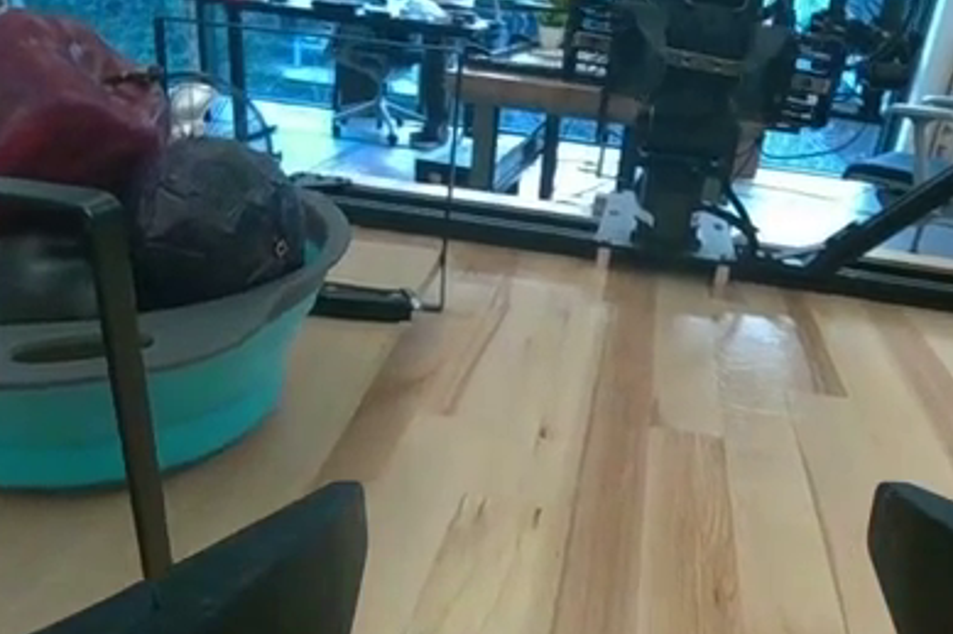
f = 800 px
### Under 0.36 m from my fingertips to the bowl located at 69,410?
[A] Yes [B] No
[A]

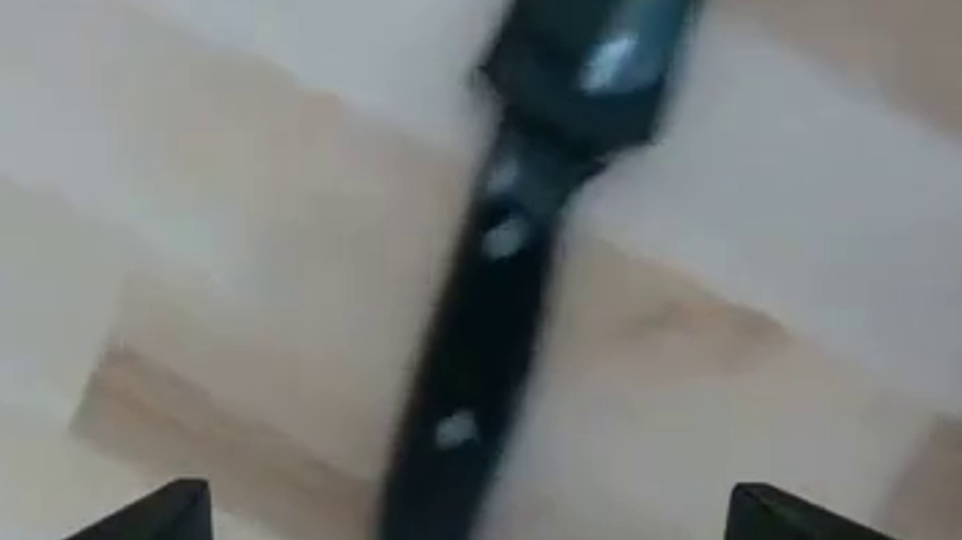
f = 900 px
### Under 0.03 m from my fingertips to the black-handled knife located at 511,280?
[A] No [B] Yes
[A]

